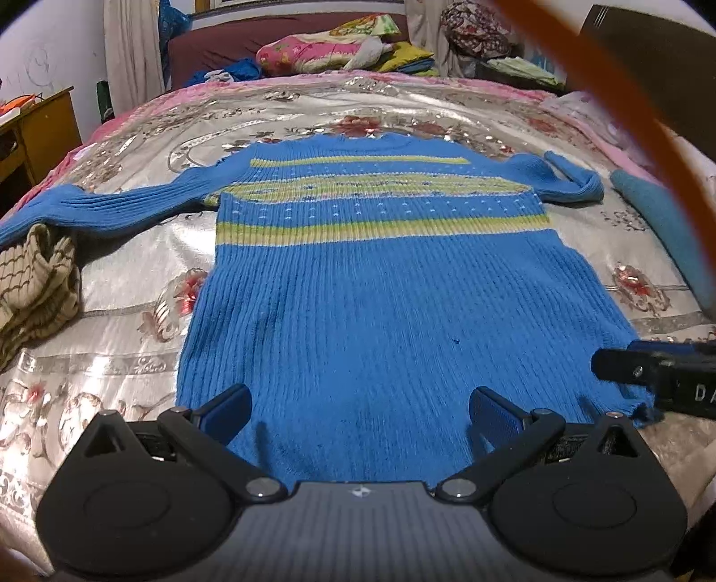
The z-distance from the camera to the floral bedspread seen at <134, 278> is 24 cm.
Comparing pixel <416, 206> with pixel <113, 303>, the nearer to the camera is pixel <113, 303>.
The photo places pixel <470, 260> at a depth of 26 cm.
